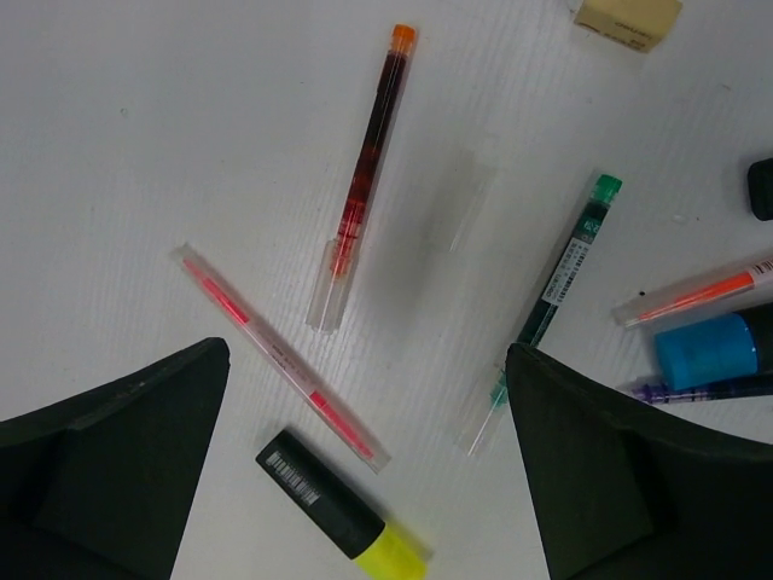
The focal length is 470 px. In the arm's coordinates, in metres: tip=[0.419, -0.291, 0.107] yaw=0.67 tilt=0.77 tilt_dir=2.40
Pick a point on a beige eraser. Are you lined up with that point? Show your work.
Beige eraser: at (637, 24)
Where the gripper would land if lowered straight down: (397, 312)
Gap right in the picture ~ 0.092 m
Gap up in the picture ~ 0.113 m
Picture right, in the arm's axes = (cos(yaw), sin(yaw)) = (cos(0.67), sin(0.67)) = (0.784, 0.621)
Picture up, in the arm's axes = (-sin(yaw), cos(yaw)) = (-0.621, 0.784)
Move = gap right * picture right + gap up * picture up = 0.092 * (0.784, 0.621) + 0.113 * (-0.621, 0.784) = (0.002, 0.146) m
Goal = tip + move = (0.419, -0.291) + (0.002, 0.146) = (0.421, -0.145) m
Distance to move = sqrt(0.002**2 + 0.146**2) = 0.146 m
Lined up (within 0.02 m)? 0.146 >= 0.02, so no
